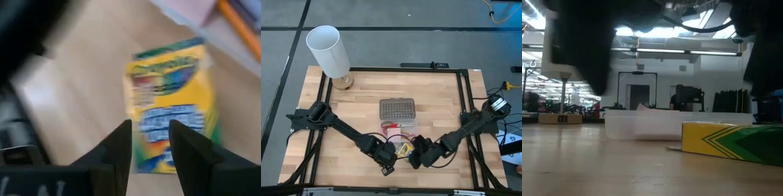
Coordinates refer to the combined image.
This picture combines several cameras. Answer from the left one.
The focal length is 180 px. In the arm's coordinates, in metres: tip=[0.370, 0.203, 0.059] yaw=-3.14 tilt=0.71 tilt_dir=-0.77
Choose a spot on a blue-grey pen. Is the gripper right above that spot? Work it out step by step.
Blue-grey pen: at (258, 13)
Where the gripper would land: (185, 125)
Error right in the picture ≈ 0.062 m
Error up in the picture ≈ 0.089 m
Picture right, in the arm's axes = (cos(yaw), sin(yaw)) = (cos(-3.14), sin(-3.14)) = (-1.000, -0.002)
Picture up, in the arm's axes = (-sin(yaw), cos(yaw)) = (0.002, -1.000)
Move = error right × picture right + error up × picture up = 0.062 × (-1.000, -0.002) + 0.089 × (0.002, -1.000) = (-0.062, -0.089) m
New position = tip + move = (0.370, 0.203) + (-0.062, -0.089) = (0.308, 0.114) m
Length of the move = √((-0.062)² + (-0.089)²) = 0.108 m
Lined up (within 0.02 m)? 0.108 ≥ 0.02, so no
